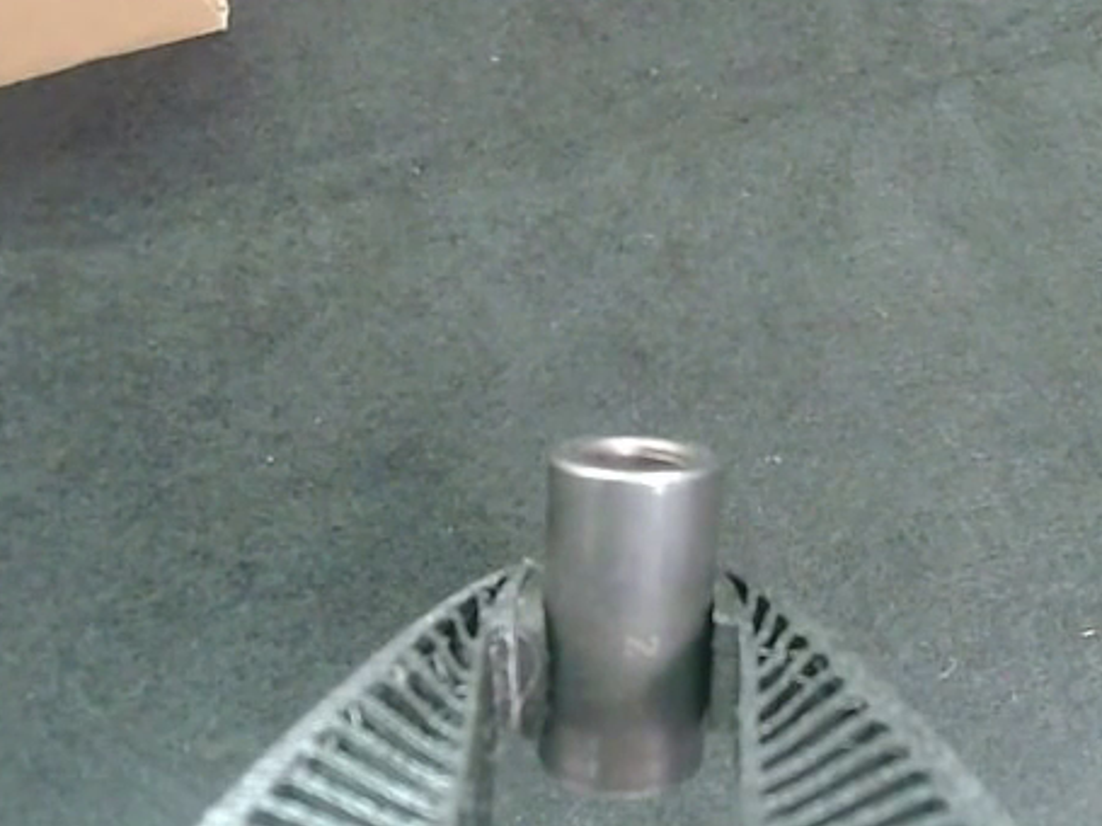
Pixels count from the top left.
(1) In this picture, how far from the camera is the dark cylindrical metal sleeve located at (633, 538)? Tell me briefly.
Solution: It's roughly 4.5 in from the lens.
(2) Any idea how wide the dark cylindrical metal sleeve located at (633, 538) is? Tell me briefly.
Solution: Maybe 0.7 in.
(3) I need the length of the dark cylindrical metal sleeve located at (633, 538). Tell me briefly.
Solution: Approximately 1.5 in.
